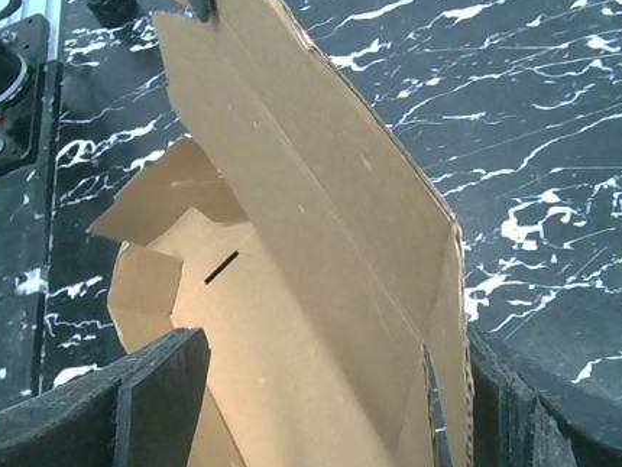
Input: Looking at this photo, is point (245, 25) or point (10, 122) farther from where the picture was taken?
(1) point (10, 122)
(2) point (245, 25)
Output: (1) point (10, 122)
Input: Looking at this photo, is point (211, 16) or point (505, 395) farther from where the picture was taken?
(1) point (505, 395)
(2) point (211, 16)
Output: (2) point (211, 16)
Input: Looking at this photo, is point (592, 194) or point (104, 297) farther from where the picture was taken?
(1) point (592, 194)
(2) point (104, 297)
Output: (2) point (104, 297)
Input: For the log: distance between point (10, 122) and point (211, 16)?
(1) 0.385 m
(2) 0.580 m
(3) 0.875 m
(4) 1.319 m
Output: (1) 0.385 m
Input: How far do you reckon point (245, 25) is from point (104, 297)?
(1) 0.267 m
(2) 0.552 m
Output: (1) 0.267 m
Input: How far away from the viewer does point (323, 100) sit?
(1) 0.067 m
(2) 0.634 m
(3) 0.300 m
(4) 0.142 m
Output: (4) 0.142 m
